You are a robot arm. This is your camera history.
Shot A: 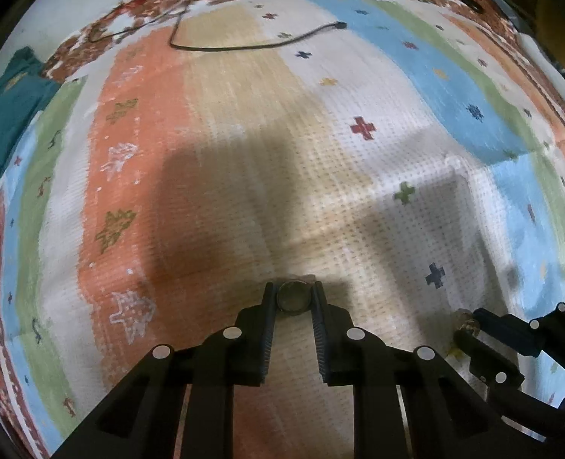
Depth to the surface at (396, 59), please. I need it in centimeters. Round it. Looks like 17 cm.
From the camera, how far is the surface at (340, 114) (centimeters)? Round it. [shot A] 15 cm, roughly.
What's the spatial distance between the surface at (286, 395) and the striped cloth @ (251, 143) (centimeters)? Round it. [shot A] Somewhere around 16 cm.
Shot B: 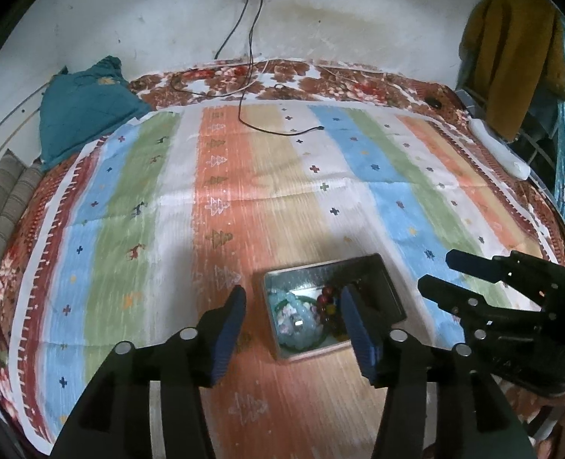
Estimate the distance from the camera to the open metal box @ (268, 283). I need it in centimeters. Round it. The open metal box @ (268, 283) sits about 24 cm away.
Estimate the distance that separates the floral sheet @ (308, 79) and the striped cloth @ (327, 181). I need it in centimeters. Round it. roughly 60 cm
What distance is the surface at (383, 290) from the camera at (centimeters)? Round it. It's 25 cm away.
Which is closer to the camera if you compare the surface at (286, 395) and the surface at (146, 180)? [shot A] The closer one is the surface at (286, 395).
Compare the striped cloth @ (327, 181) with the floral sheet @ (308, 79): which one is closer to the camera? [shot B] The striped cloth is in front.
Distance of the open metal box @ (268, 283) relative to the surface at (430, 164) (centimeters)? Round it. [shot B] Around 56 cm.
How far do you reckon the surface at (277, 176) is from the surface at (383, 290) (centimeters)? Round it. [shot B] I'd say 28 cm.
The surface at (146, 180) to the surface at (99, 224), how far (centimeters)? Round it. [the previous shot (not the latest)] About 5 cm apart.
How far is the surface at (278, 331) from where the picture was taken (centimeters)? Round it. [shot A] Approximately 12 cm.
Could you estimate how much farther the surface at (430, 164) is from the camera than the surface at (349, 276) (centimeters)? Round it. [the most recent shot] My estimate is 24 cm.
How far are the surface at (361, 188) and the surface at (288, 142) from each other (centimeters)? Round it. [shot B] roughly 20 cm
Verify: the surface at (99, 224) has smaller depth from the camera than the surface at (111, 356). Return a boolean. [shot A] false
